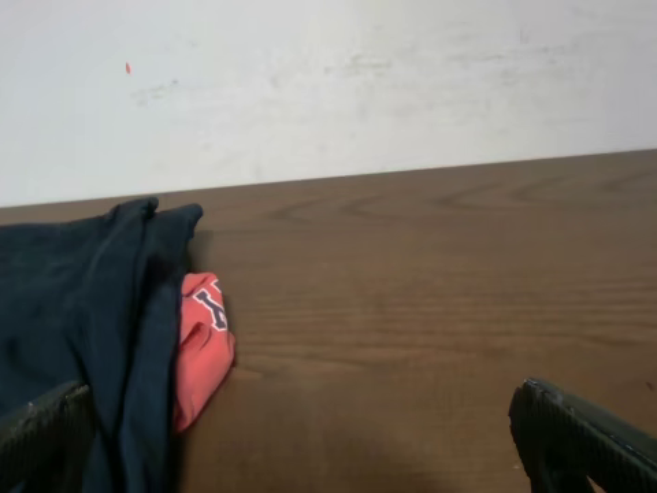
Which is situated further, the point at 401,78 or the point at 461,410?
the point at 401,78

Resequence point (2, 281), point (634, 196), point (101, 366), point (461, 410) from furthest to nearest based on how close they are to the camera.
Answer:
1. point (634, 196)
2. point (2, 281)
3. point (461, 410)
4. point (101, 366)

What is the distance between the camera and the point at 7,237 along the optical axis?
17.45 inches

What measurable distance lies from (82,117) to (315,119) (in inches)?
11.85

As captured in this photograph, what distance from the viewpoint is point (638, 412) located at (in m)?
0.280

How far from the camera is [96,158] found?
0.583m

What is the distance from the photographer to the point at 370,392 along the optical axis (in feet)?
0.993

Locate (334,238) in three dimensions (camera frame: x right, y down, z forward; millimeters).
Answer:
(6, -8, 477)

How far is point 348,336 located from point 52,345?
203 mm

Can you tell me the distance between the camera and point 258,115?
57.2cm

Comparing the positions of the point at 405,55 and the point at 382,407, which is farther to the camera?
the point at 405,55

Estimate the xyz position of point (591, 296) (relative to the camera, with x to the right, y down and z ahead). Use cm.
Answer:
(21.7, 4.1, 37.6)

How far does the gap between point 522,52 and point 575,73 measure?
79 millimetres

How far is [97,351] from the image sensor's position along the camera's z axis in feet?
0.784

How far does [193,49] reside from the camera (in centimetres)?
52.7

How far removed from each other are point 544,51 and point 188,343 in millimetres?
541

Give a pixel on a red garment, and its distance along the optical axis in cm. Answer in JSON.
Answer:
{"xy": [203, 348], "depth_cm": 30.5}

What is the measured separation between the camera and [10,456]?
65 mm
